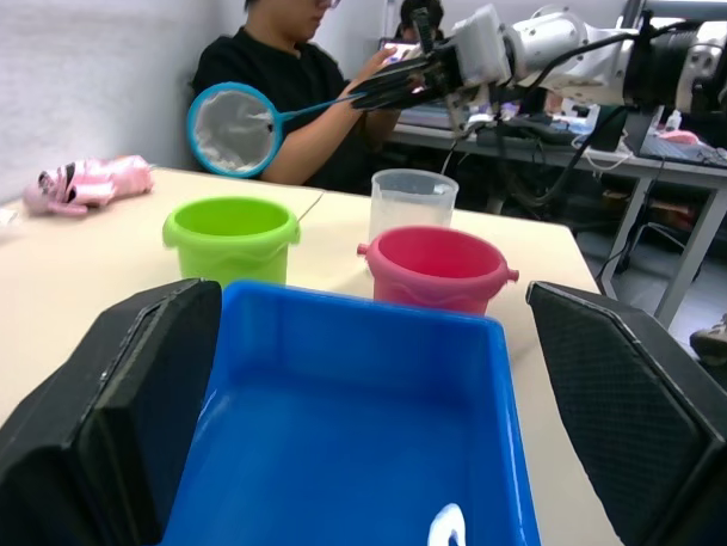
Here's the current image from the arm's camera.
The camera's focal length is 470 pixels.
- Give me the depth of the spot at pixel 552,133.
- approx. 117.6cm
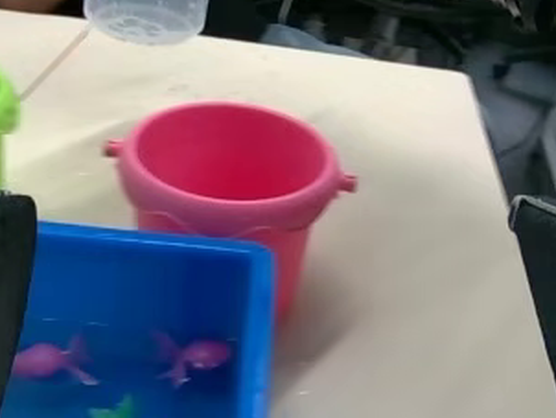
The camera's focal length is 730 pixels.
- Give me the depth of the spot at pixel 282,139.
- approx. 41.7cm
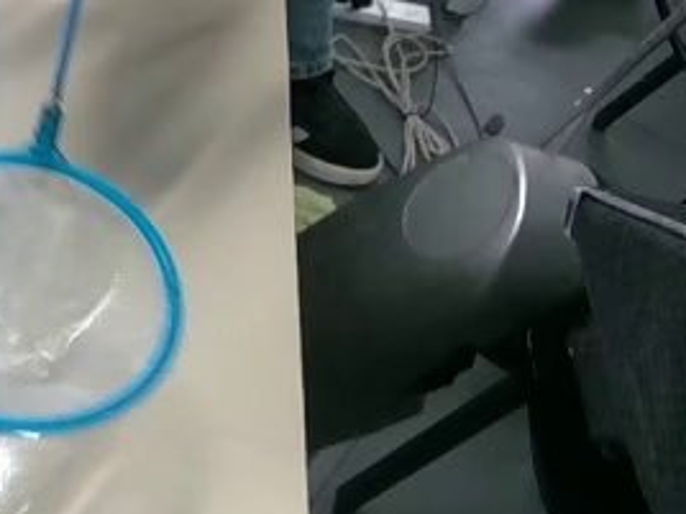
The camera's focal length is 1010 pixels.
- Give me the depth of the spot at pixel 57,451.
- approx. 25.9cm
